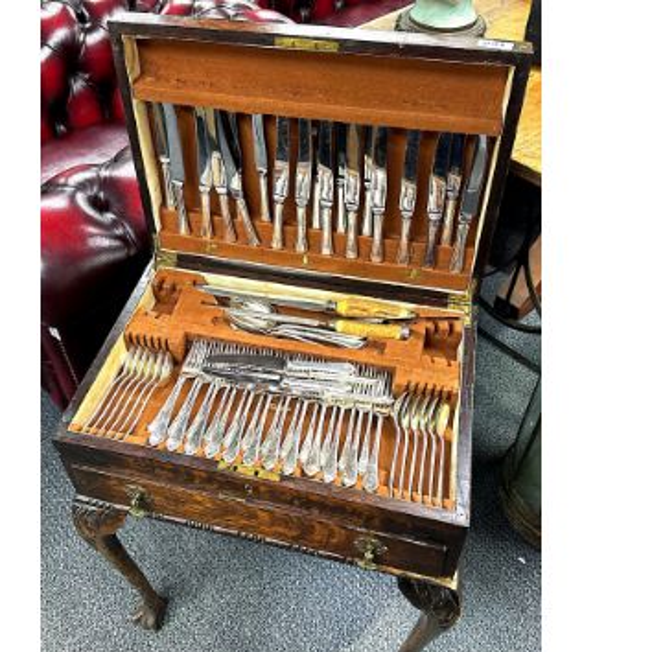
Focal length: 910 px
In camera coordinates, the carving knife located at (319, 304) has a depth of 1.27 m.
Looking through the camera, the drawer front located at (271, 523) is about 1.12 m away.
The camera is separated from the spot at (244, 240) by 1.29 m.
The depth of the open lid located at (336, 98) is 1.10 m.
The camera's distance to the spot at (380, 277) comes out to 1.26 m.
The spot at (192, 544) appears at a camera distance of 1.60 m.
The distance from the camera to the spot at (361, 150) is 1.18 m.
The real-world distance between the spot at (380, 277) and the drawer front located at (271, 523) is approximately 0.37 m.
